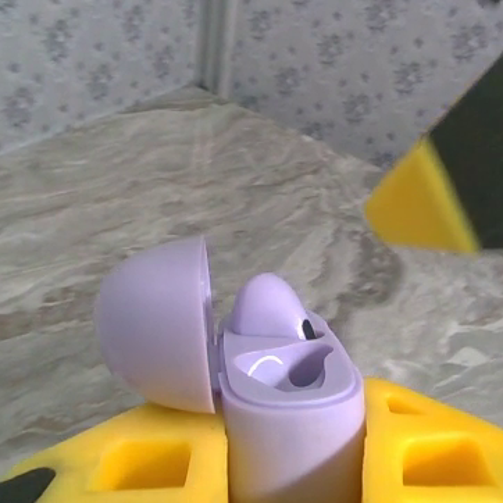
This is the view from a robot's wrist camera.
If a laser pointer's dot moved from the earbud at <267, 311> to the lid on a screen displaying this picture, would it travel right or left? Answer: left
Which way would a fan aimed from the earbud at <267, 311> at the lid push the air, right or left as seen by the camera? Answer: left
